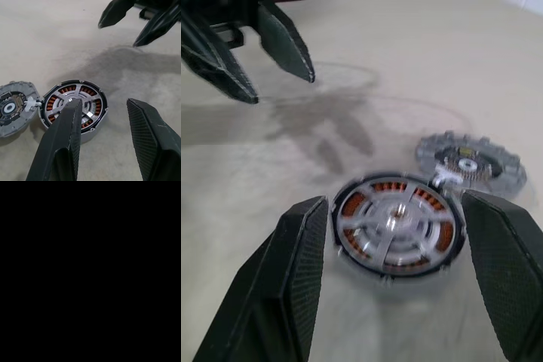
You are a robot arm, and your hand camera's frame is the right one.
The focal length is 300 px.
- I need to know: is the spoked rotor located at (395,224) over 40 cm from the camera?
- no
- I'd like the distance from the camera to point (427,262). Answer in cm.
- approx. 18.1 cm
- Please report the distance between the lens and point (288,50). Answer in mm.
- approx. 186 mm
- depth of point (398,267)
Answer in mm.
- approx. 179 mm
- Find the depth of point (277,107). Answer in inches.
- approx. 13.7 in
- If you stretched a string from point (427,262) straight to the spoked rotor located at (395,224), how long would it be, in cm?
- approx. 3.4 cm
